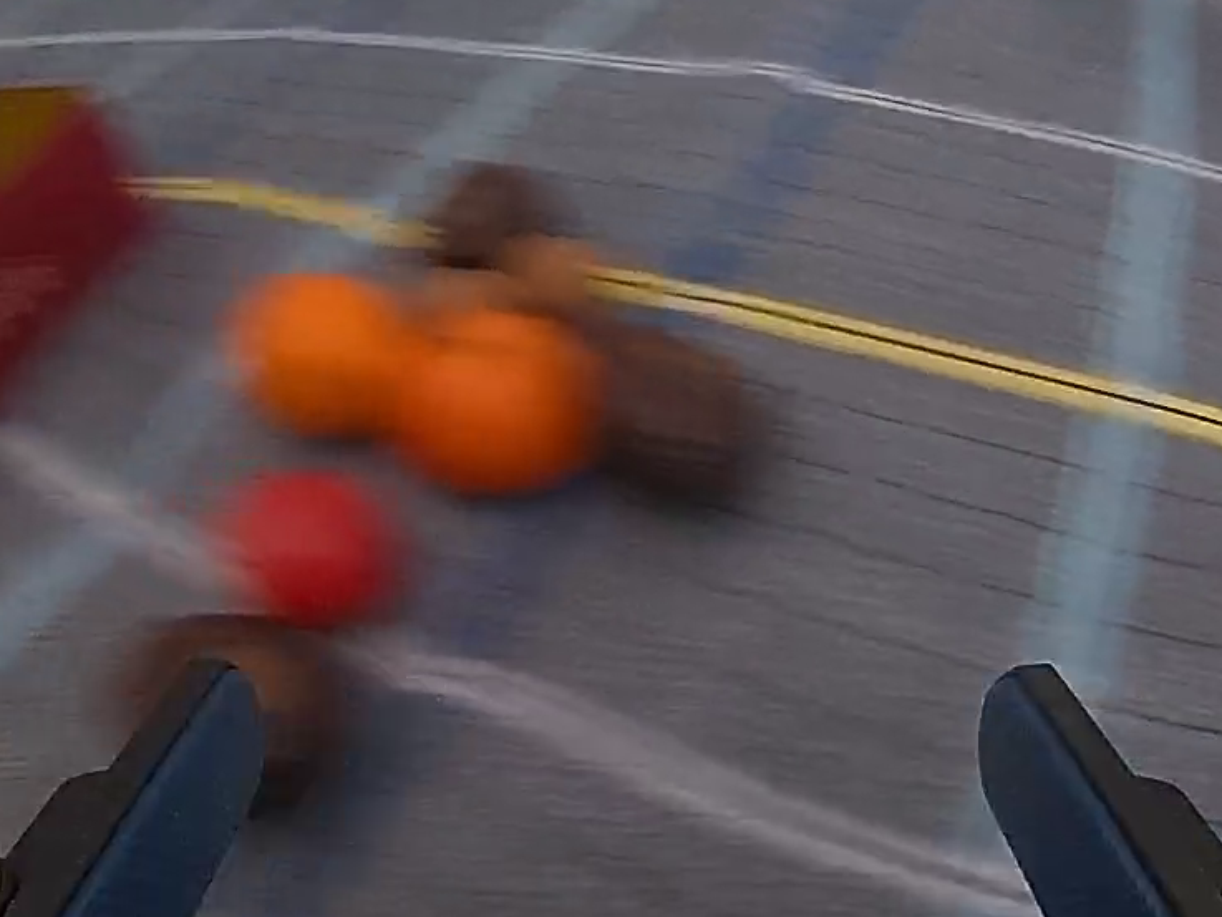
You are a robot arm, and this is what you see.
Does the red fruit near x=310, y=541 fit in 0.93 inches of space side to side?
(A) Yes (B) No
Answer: B
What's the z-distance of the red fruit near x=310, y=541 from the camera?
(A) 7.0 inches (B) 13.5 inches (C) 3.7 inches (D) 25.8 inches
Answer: A
